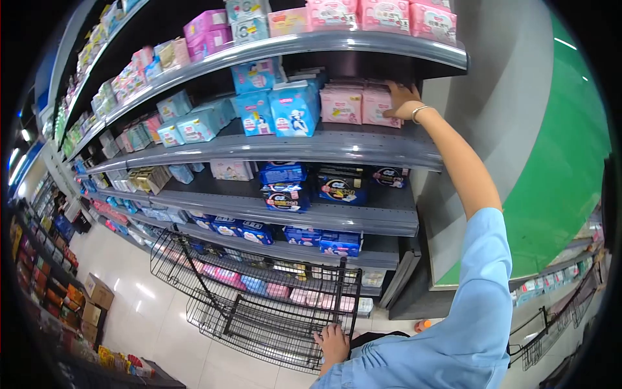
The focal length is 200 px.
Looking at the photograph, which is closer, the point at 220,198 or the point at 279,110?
the point at 279,110

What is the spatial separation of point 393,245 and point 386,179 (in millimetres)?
291

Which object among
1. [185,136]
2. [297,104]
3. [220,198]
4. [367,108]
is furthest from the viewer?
[220,198]

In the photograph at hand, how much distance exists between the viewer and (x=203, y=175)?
34.54 inches

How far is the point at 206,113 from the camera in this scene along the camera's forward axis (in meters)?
0.470

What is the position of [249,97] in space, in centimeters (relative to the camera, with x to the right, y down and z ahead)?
(-15.0, -24.3, 40.1)

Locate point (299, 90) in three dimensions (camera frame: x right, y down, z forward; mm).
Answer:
(-29, -231, 365)

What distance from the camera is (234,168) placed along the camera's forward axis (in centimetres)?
71.9

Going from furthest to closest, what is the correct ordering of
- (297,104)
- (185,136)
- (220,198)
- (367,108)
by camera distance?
(220,198) → (185,136) → (367,108) → (297,104)

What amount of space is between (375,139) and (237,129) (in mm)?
445

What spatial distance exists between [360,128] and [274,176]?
269mm

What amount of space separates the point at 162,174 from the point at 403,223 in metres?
1.104

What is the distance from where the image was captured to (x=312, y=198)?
0.631 metres

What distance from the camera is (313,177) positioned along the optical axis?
609 millimetres

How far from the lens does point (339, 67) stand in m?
1.233

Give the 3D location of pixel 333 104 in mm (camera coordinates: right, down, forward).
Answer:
(48, -236, 438)

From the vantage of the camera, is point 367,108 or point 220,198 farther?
point 220,198

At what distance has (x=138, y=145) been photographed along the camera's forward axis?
2.004 ft

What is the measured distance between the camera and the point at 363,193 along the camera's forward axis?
1.924ft

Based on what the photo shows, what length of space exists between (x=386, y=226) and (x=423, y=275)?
0.512 meters

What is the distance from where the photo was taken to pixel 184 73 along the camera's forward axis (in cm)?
31.6

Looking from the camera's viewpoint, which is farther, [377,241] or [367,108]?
[377,241]

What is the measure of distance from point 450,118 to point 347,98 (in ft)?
1.511
